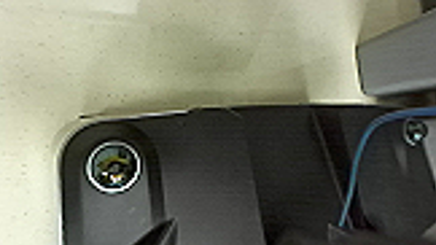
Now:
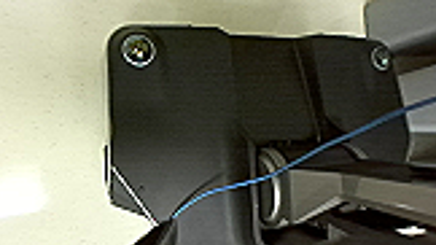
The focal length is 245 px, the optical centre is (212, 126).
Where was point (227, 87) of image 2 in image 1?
[247, 204]
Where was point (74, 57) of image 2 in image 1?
[13, 129]
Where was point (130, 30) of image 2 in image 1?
[100, 135]
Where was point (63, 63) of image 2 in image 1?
out of view
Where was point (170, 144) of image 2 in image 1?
out of view
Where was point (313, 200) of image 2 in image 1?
out of view
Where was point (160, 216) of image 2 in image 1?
out of view
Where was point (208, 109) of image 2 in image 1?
[223, 243]
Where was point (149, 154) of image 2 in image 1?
out of view
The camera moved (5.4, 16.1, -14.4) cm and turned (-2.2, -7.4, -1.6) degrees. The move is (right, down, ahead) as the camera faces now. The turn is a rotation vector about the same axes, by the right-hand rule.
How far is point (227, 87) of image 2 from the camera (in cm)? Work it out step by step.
In image 1: (247, 204)
Lens distortion: small
Corrected for the turn = (247, 204) rotated by (2.2, 7.4, 1.6) degrees = (277, 197)
Shift in y = 197 - 87 = 110 px
Pixels from centre = 197 - 126 = 71 px
Depth = (focal length × move down - pixels from centre × move ahead) / shift = (245 × 16.1 - 71 × (-14.4)) / 110 = (3944.5 - (-1022.4)) / 110 = 4966.9 / 110 = 45.2 cm
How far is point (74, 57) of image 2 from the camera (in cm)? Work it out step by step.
In image 1: (13, 129)
Lens distortion: small
Corrected for the turn = (13, 129) rotated by (2.2, 7.4, 1.6) degrees = (61, 115)
Shift in y = 115 - 57 = 58 px
Pixels from centre = 115 - 126 = -11 px
Depth = (focal length × move down - pixels from centre × move ahead) / shift = (245 × 16.1 - (-11) × (-14.4)) / 58 = (3944.5 - 158.4) / 58 = 3786.1 / 58 = 65.3 cm
